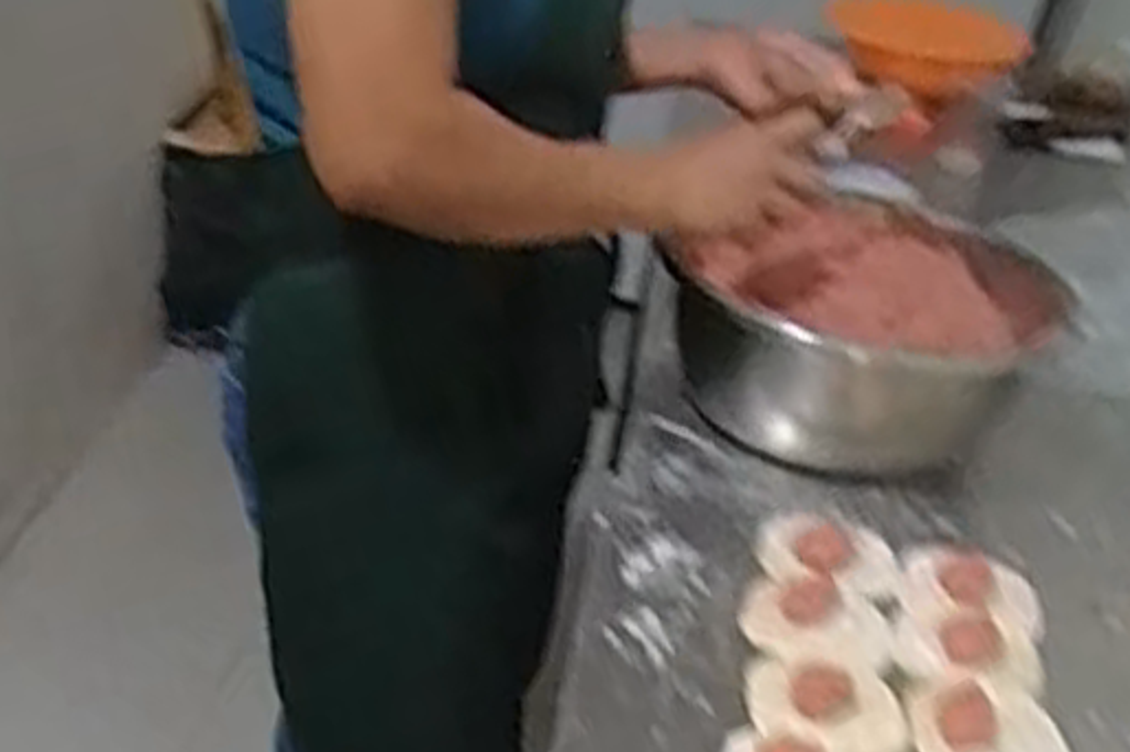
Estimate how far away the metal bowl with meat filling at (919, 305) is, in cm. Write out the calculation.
Opposite edges: (676, 321), (1068, 321)
True size ≈ 28.7 cm
Size in pixels = 1068 − 676 = 392 px
Focal length ≈ 1480 px
Depth = focal length × true size / size in pixels = 1480 × 28.7 / 392 = 108.4 cm
